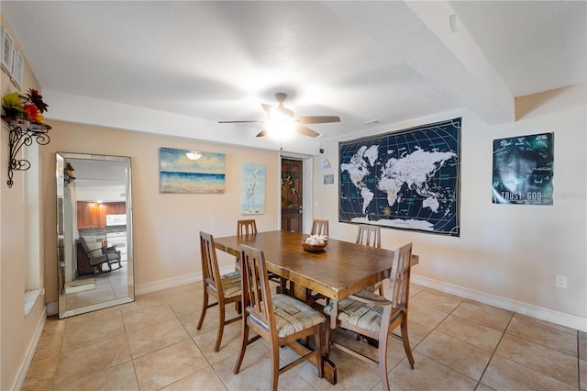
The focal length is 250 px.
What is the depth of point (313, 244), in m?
2.316
